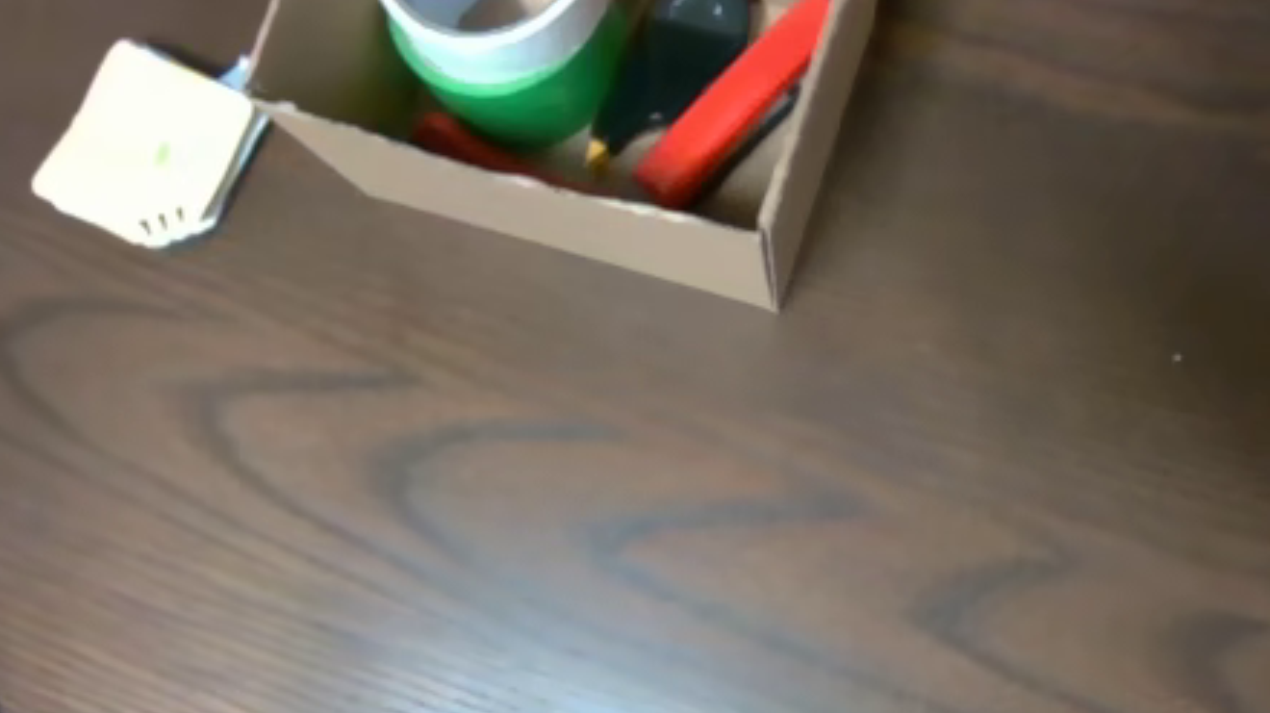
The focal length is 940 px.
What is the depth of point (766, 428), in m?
0.38
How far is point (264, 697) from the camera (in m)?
0.40
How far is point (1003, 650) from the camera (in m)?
0.36
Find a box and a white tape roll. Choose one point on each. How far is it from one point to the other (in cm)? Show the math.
Box: at (339, 93), depth ≈ 36.2 cm
White tape roll: at (466, 53), depth ≈ 30.9 cm
Difference in the image plane ≈ 6.3 cm
Depth difference = 36.2 - 30.9 = 5.3 cm
Total distance = √(difference in the image plane² + depth difference²) = √(6.3² + 5.3²) = 8.2 cm
